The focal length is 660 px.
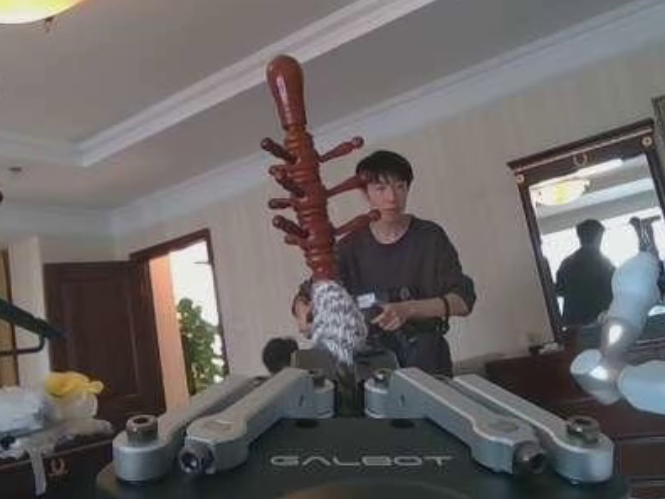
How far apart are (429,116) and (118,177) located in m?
2.26

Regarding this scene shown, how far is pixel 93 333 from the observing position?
5051mm

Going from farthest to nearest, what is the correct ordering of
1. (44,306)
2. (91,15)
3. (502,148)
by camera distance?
(44,306) → (502,148) → (91,15)

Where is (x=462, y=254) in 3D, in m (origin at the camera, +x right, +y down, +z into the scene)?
(0.745, 0.024, 3.822)

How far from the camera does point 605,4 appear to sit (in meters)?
3.28

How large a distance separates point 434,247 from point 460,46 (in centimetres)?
160.6

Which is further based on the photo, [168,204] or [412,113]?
[168,204]

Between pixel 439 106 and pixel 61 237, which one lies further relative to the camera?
pixel 61 237

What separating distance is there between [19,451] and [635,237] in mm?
3199

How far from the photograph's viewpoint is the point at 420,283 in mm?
2293

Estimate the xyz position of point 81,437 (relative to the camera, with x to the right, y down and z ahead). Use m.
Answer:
(-1.324, 0.990, 3.468)

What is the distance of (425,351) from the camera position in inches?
91.71

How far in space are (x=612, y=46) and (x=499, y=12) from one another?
2.343ft

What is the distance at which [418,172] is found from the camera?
158.73 inches

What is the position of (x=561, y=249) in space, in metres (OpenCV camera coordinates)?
(1.203, -0.004, 3.509)

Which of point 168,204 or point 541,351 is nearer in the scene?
point 541,351

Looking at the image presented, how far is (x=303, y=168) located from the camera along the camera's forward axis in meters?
1.53

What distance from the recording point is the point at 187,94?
12.229ft

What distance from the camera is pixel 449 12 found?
3070mm

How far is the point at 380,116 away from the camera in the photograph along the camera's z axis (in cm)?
420.6

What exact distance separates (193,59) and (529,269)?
210.6 cm

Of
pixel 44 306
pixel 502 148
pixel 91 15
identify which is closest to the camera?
pixel 91 15

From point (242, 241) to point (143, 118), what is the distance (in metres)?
1.26
